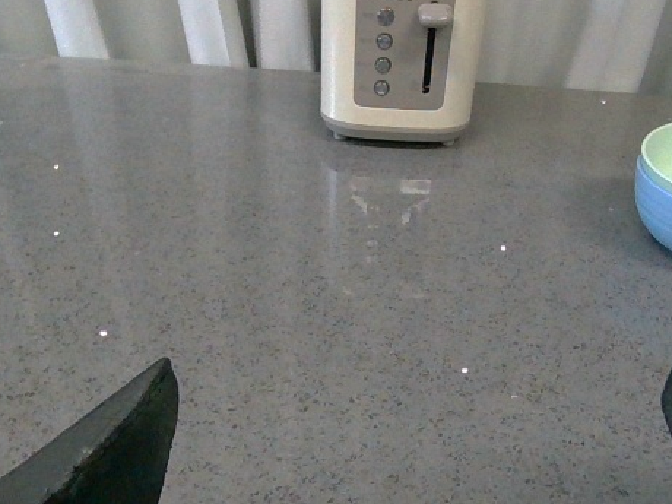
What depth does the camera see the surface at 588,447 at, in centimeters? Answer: It's about 26.6 cm away.
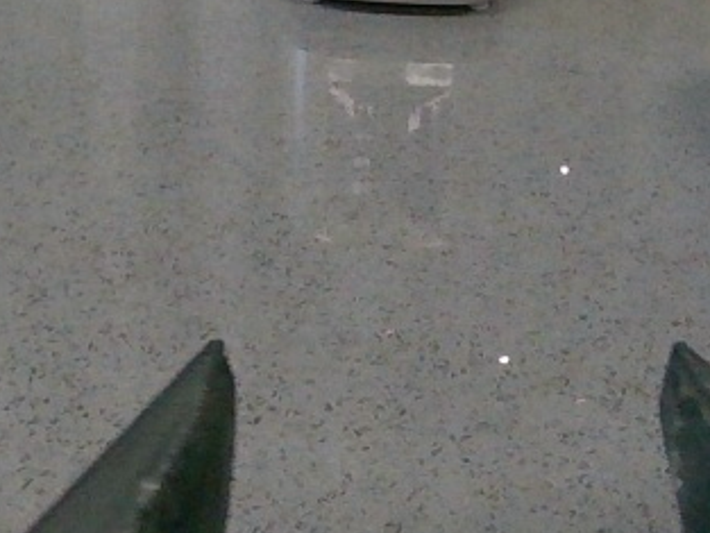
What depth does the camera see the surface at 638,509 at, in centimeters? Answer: It's about 27.0 cm away.
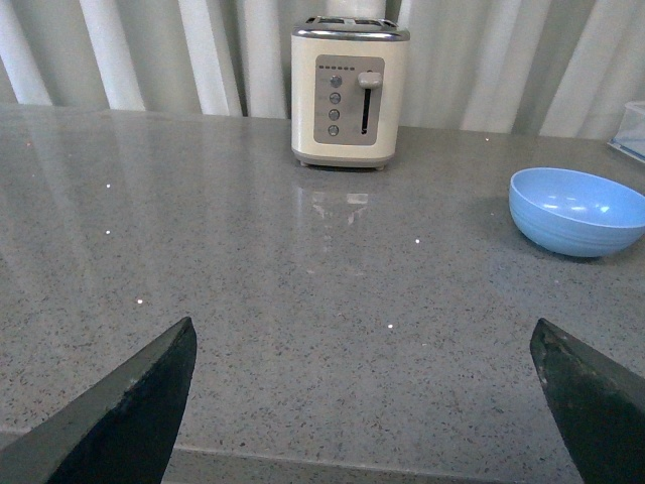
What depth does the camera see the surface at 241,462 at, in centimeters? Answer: It's about 22.2 cm away.
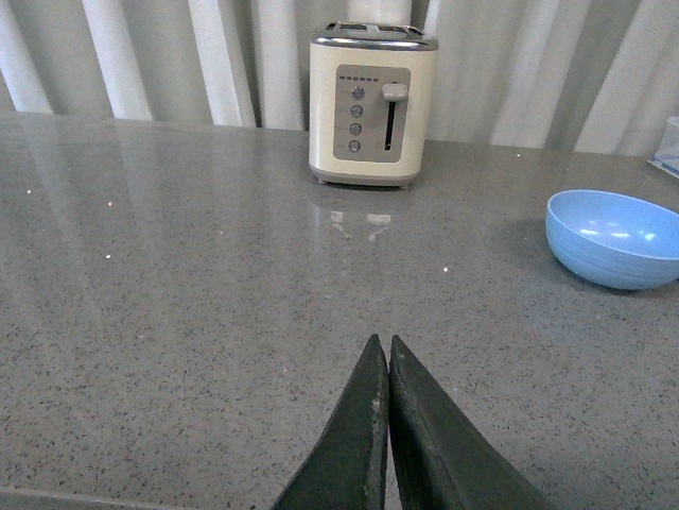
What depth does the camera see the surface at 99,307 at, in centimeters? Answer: It's about 34.1 cm away.
